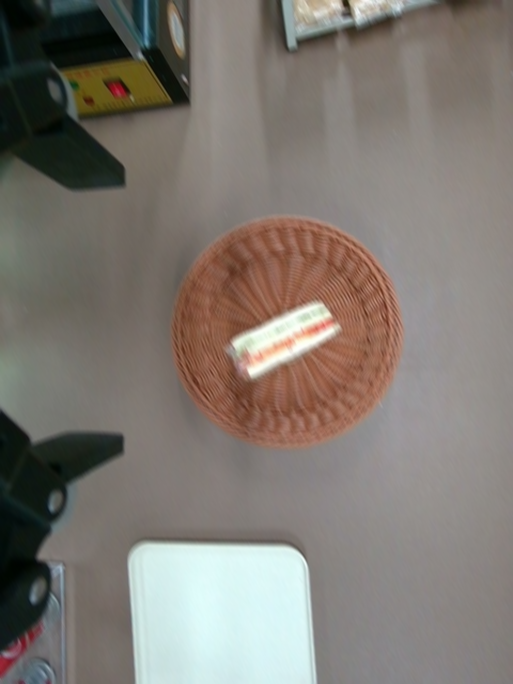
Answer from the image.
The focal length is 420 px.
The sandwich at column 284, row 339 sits 48.2 cm from the camera.
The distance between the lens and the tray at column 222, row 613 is 58.9 cm.
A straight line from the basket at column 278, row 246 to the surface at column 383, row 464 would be 32.4 cm long.
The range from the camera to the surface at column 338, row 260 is 54.3 cm.
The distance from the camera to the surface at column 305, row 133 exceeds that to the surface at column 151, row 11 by 9.0 cm.
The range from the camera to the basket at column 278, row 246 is 56.1 cm.
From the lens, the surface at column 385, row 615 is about 54.9 cm away.
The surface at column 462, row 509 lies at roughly 53.2 cm from the camera.
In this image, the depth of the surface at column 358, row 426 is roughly 55.9 cm.
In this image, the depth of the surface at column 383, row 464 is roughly 55.2 cm.
